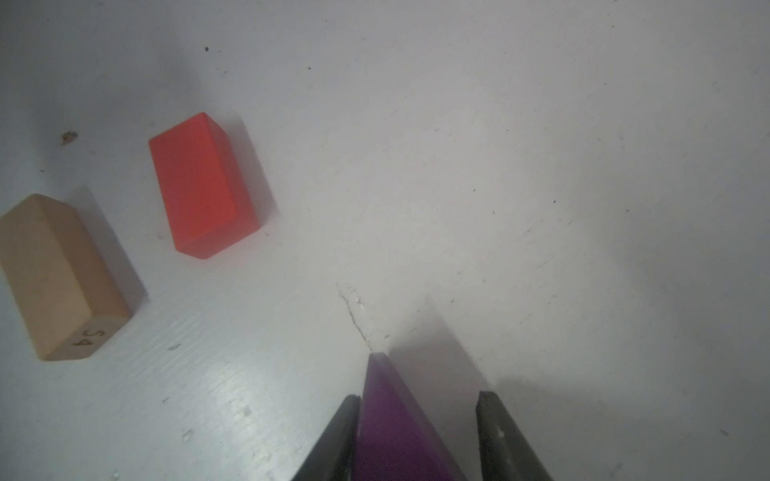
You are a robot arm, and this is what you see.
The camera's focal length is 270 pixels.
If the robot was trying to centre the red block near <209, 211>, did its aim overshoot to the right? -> yes
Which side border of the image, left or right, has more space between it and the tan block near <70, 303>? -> right
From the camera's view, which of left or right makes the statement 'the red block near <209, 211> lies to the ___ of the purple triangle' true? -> left
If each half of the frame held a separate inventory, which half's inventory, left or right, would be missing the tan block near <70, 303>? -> right
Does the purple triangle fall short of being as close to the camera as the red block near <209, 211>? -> no
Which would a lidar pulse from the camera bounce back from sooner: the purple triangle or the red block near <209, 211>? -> the purple triangle
